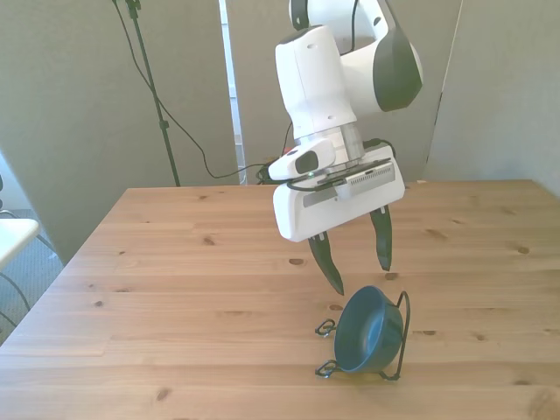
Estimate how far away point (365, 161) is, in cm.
47.6
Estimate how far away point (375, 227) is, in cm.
50.4
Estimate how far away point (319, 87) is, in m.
0.42
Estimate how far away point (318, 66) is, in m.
0.41
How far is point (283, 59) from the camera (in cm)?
42.8
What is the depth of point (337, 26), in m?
0.61
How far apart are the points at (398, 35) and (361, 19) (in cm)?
13.9
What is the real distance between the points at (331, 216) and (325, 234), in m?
0.03
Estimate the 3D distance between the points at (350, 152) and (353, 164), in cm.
2.5
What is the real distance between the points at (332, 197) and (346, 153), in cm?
6.1
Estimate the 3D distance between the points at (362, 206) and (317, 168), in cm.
9.6
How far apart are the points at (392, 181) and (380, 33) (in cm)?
22.0
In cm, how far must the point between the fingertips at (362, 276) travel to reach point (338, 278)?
5.1
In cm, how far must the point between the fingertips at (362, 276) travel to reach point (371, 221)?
8.2
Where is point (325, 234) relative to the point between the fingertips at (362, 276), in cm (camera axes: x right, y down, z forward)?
-5.9, -6.5, -4.1
